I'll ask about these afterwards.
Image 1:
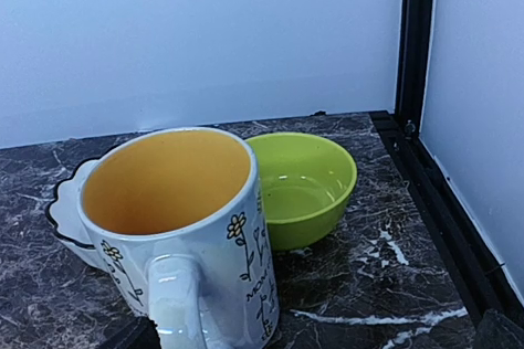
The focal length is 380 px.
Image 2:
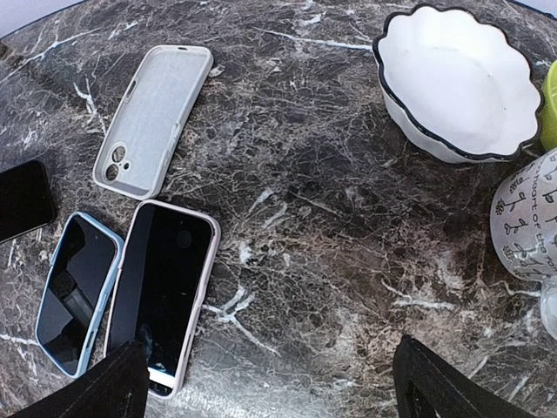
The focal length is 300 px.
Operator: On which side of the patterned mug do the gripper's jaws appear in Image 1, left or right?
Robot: Right
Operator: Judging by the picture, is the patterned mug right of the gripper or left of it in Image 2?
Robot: Right
